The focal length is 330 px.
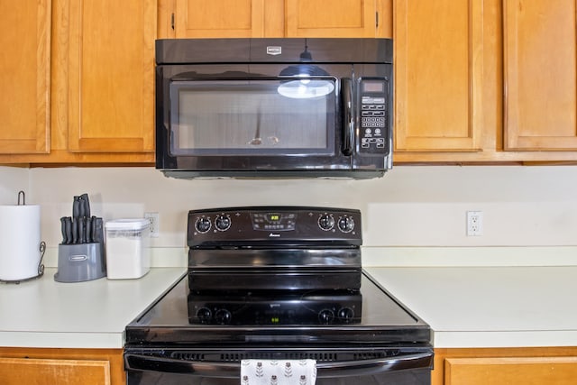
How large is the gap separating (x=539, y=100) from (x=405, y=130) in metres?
0.47

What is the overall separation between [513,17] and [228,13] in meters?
0.98

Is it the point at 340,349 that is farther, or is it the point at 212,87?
the point at 212,87

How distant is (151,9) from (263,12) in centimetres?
38

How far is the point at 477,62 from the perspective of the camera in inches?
44.4

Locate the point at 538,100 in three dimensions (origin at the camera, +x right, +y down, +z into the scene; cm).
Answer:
(86, -31, 114)

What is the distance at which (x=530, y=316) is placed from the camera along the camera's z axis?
0.90 meters

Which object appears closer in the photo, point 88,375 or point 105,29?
point 88,375

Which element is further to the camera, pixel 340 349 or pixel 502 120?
pixel 502 120

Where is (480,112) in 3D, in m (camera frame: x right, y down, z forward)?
(0.65, -0.27, 1.13)

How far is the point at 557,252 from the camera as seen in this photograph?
1.44 meters

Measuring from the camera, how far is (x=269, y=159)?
104 cm

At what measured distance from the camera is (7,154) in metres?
1.16

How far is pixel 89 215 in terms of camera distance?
1.31 meters

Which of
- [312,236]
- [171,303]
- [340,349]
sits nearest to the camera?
[340,349]

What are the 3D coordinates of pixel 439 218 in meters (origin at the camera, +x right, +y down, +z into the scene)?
(0.67, 0.12, 1.46)

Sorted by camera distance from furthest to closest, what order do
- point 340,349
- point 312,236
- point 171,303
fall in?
1. point 312,236
2. point 171,303
3. point 340,349

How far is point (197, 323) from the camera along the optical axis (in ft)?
2.78

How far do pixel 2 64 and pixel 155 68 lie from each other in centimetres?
56

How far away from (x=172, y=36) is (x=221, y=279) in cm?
88

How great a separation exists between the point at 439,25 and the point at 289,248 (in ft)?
3.12

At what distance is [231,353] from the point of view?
81 cm

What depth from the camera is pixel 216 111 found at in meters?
1.04
